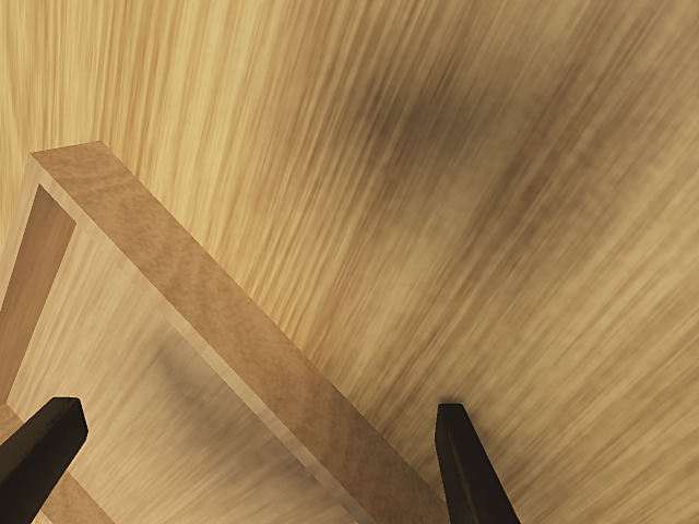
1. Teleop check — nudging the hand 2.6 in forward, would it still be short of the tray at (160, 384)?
no
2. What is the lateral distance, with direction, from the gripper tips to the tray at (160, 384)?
1.5 in to the left
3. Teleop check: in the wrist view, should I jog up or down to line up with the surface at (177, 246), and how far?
1.2 in up
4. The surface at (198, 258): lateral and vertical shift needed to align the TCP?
0.7 in to the left, then 1.1 in up
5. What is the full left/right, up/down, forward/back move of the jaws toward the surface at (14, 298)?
3.1 in to the left, then 0.3 in up, then 1.6 in forward
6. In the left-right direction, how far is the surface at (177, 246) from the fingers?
0.9 in to the left
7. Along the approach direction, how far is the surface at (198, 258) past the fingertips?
about 1.0 in
